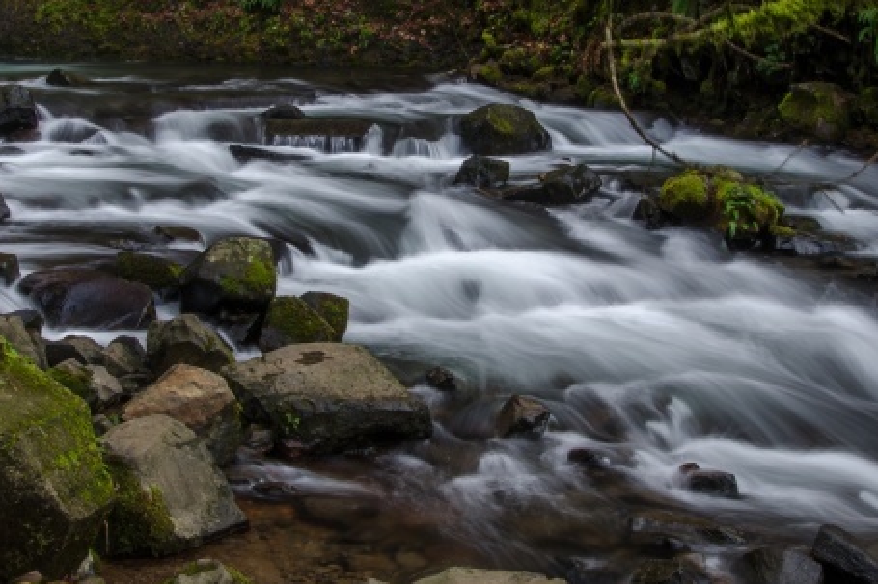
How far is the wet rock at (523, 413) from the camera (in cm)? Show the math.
Edge pixels: (495, 418), (552, 418)
True size: about 27.7 cm
Apparent size = 552 - 495 = 57 px
Focal length: about 1170 px
Depth = focal length * true size / apparent size = 1170 * 27.7 / 57 = 568.6 cm
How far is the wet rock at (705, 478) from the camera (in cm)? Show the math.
Edge pixels: (678, 472), (739, 490)
True size: about 28.6 cm
Apparent size = sqrt((739 - 678)^2 + (490 - 472)^2) = 64 px
Depth = focal length * true size / apparent size = 1170 * 28.6 / 64 = 522.8 cm
